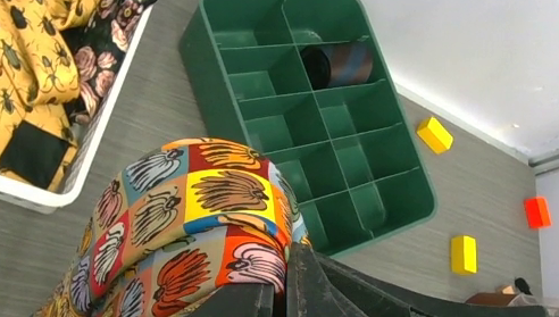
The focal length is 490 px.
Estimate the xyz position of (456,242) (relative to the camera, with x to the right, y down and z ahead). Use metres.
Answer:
(0.257, 0.122, 0.701)

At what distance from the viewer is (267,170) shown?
14.0cm

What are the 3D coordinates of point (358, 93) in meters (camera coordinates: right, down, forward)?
(0.102, -0.082, 0.637)

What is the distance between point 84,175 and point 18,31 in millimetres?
129

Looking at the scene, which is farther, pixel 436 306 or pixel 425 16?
pixel 425 16

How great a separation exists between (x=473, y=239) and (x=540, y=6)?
320mm

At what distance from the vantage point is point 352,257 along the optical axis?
0.605m

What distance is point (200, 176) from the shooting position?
133mm

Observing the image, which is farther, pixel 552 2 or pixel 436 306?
pixel 552 2

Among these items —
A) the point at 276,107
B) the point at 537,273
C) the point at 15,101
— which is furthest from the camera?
the point at 537,273

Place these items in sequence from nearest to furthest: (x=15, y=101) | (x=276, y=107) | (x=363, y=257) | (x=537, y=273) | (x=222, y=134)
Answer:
1. (x=15, y=101)
2. (x=222, y=134)
3. (x=276, y=107)
4. (x=363, y=257)
5. (x=537, y=273)

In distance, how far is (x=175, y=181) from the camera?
0.443 feet

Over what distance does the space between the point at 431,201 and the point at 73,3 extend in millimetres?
435

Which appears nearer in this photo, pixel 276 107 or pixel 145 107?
pixel 145 107

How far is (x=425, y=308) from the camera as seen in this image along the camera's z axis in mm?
214

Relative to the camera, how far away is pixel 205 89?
533 millimetres

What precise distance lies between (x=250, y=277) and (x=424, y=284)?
0.599m

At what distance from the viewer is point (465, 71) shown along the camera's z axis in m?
0.734

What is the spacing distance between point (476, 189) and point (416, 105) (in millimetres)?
169

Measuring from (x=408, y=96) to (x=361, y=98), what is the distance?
0.149m

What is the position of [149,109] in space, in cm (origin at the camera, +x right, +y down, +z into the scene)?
(-13.7, -5.1, 52.7)

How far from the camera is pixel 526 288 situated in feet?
2.488

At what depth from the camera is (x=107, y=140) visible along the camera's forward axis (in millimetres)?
492
